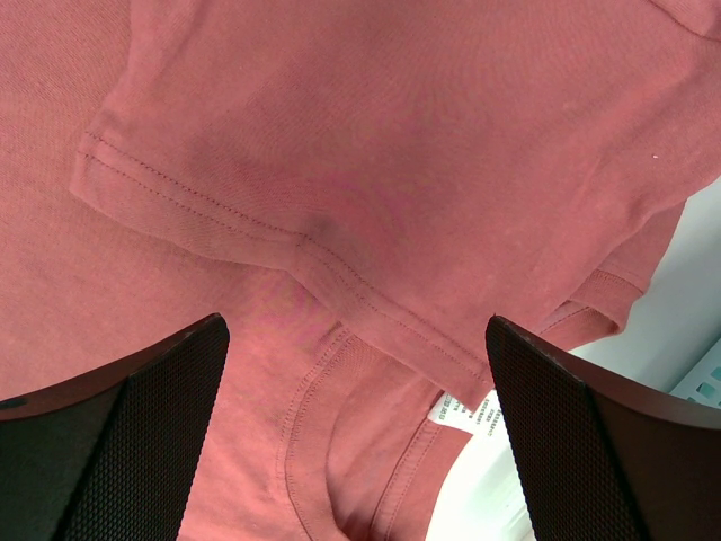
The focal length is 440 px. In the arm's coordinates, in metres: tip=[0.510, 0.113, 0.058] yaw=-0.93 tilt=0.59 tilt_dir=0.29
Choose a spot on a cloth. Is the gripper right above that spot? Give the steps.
Cloth: at (358, 179)
Where the gripper would land: (338, 290)
Error right in the picture ≈ 0.009 m
Error up in the picture ≈ 0.043 m
Picture right, in the arm's axes = (cos(yaw), sin(yaw)) = (cos(-0.93), sin(-0.93)) = (0.598, -0.802)
Picture up, in the arm's axes = (-sin(yaw), cos(yaw)) = (0.802, 0.598)
Move = error right * picture right + error up * picture up = 0.009 * (0.598, -0.802) + 0.043 * (0.802, 0.598) = (0.040, 0.018) m
Target = tip + move = (0.510, 0.113) + (0.040, 0.018) = (0.550, 0.131) m
Length of the move = sqrt(0.040^2 + 0.018^2) = 0.044 m
Lined up (within 0.02 m)? 0.044 >= 0.02, so no
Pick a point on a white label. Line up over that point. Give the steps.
White label: at (484, 422)
Where the gripper would land: (338, 290)
Error right in the picture ≈ 0.073 m
Error up in the picture ≈ -0.076 m
Picture right, in the arm's axes = (cos(yaw), sin(yaw)) = (cos(-0.93), sin(-0.93)) = (0.598, -0.802)
Picture up, in the arm's axes = (-sin(yaw), cos(yaw)) = (0.802, 0.598)
Move = error right * picture right + error up * picture up = 0.073 * (0.598, -0.802) + (-0.076) * (0.802, 0.598) = (-0.017, -0.104) m
Target = tip + move = (0.510, 0.113) + (-0.017, -0.104) = (0.493, 0.009) m
Length of the move = sqrt((-0.017)^2 + (-0.104)^2) = 0.105 m
Lined up before the move (within 0.02 m)? 0.105 >= 0.02, so no
